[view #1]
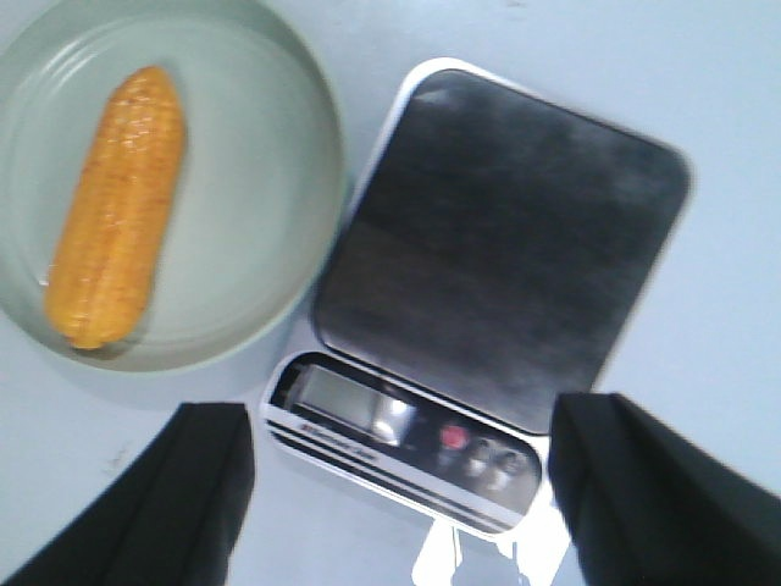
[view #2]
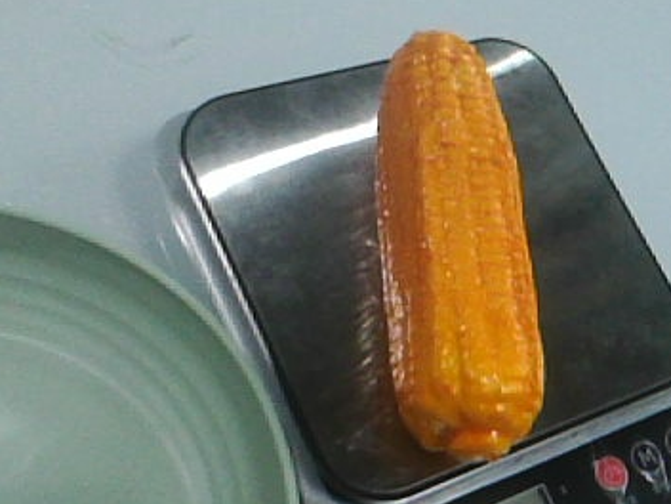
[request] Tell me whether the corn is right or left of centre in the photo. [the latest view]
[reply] right
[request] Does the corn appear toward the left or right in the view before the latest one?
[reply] left
